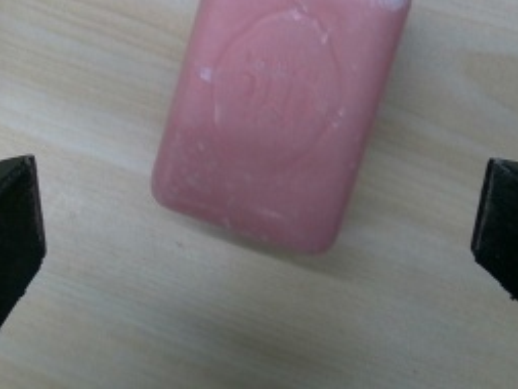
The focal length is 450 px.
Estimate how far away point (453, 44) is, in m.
0.133
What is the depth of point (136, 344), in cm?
15.4
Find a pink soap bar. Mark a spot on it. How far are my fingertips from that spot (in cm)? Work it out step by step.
Where the fingertips would meet: at (253, 169), depth ≈ 11.2 cm
Pink soap bar: at (304, 9), depth ≈ 11.0 cm
Ahead = object depth − fingertip depth = 11.0 − 11.2 = -0.2 cm
Right of the fingertips ≈ 1.2 cm
Down from the fingertips ≈ -4.0 cm
Straight-line distance = √(ahead² + right² + down²) = √((-0.2)² + 1.2² + (-4.0)²) = 4.2 cm
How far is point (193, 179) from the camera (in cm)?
11.7
